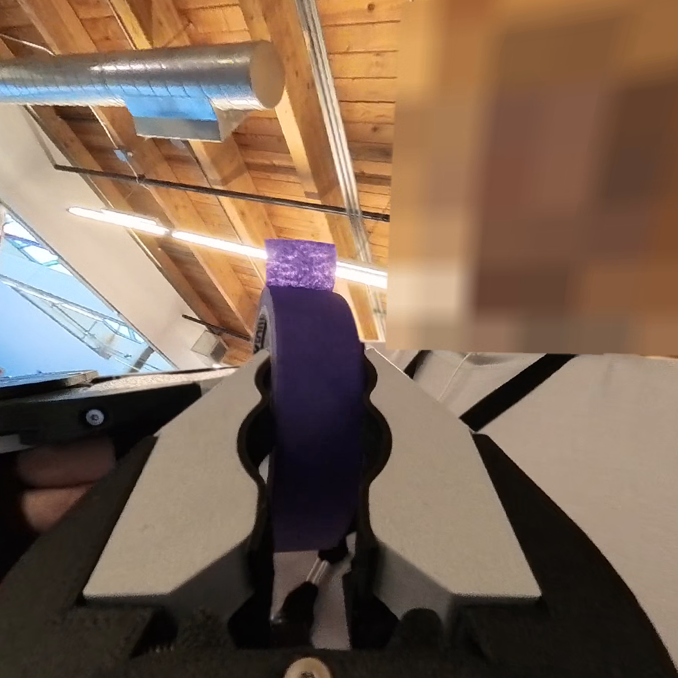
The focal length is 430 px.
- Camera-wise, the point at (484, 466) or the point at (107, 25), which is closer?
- The point at (484, 466).
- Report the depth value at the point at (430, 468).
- Approx. 0.3 ft.
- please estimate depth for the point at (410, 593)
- Approx. 0.2 ft.
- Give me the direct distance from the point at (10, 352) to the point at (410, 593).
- Approx. 18.0 ft.
